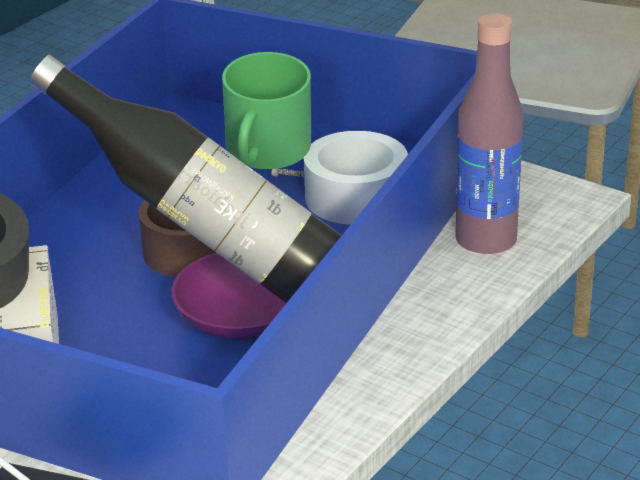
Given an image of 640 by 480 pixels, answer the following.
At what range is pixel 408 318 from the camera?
1399mm

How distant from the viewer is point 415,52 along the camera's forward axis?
160.2 cm

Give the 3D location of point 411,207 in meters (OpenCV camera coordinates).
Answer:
(0.084, -0.030, 1.420)

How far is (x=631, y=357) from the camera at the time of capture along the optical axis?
2.71 metres

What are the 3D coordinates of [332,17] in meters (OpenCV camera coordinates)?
(0.032, -0.564, 3.914)

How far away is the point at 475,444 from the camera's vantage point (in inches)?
99.68

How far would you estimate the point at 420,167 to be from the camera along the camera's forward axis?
55.86 inches

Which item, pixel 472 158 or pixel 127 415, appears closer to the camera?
pixel 127 415

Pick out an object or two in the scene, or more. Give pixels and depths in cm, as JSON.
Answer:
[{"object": "bowl", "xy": [223, 299], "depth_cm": 141.9}, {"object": "bottle", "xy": [197, 184], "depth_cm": 129.3}]

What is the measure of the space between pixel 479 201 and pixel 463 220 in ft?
0.11

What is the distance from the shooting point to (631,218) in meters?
3.05

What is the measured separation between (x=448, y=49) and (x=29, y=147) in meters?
0.44

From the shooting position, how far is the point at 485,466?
2487 mm

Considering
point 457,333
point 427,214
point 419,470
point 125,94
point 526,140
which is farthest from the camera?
point 526,140

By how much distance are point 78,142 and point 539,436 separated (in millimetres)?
1194

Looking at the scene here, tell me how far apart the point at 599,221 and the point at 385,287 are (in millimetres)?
258

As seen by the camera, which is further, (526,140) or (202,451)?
(526,140)

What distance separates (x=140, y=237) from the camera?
4.980 ft
